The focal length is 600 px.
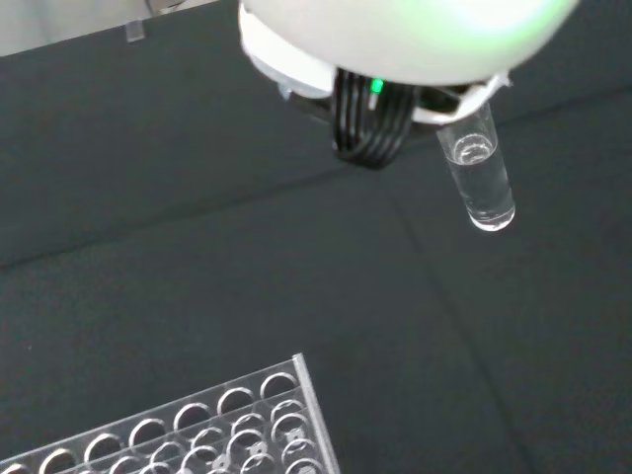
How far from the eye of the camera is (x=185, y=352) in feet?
1.42

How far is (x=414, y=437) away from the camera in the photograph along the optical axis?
0.38 meters

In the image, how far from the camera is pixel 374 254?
0.47 meters

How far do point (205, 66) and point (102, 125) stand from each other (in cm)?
12.7

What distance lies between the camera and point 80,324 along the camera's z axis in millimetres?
458

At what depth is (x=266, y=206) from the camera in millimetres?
514

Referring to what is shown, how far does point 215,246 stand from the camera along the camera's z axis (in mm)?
493

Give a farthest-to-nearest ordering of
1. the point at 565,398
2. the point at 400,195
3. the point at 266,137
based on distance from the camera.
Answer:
the point at 266,137, the point at 400,195, the point at 565,398

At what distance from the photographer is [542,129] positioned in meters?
0.54

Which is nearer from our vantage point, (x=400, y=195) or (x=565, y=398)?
(x=565, y=398)

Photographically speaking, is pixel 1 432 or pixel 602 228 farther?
pixel 602 228

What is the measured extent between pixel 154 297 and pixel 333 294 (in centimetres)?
13.8

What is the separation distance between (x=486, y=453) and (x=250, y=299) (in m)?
0.20

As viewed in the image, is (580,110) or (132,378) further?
(580,110)

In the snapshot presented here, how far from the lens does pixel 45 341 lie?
452 mm

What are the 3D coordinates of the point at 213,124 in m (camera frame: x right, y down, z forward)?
(-0.102, -0.110, 0.589)

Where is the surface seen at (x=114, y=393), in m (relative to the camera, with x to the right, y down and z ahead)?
(-0.141, 0.108, 0.419)

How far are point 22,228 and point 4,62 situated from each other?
274 mm

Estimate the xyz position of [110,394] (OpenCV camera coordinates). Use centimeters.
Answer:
(-14.4, 10.8, 41.9)

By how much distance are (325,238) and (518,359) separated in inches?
6.77

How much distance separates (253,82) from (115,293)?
27.1 cm

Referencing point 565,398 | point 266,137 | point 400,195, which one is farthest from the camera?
point 266,137

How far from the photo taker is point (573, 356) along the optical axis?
1.312ft
